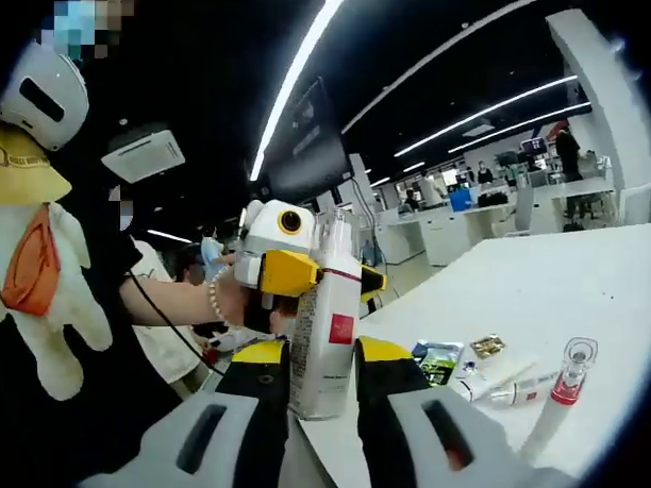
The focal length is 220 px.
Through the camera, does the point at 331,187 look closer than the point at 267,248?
No

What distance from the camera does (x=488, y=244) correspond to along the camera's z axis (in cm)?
93.7

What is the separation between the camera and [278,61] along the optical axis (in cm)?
173.5

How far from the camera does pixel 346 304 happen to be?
105 mm

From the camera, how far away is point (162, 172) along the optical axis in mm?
2922

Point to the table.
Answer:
(581, 273)

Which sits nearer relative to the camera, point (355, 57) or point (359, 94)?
point (355, 57)

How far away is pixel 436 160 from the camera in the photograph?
538.8 centimetres

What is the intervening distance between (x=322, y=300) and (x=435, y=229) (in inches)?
120.94

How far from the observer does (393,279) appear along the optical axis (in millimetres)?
3145

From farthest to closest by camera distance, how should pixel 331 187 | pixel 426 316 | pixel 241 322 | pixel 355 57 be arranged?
pixel 355 57 > pixel 331 187 > pixel 426 316 > pixel 241 322

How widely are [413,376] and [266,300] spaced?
6.96 inches

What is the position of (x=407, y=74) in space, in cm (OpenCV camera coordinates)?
(113.1, -229.8, 226.6)

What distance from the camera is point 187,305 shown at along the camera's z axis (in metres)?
0.266

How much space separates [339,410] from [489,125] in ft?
23.085

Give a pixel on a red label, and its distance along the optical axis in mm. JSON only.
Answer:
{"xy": [341, 329], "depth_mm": 101}

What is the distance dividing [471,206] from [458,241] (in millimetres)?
486

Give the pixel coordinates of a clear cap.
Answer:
[565,396]

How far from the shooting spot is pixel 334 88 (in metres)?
2.535

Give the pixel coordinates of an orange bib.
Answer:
(38, 231)

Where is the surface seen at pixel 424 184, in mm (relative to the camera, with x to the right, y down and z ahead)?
(2339, -1395, 4791)
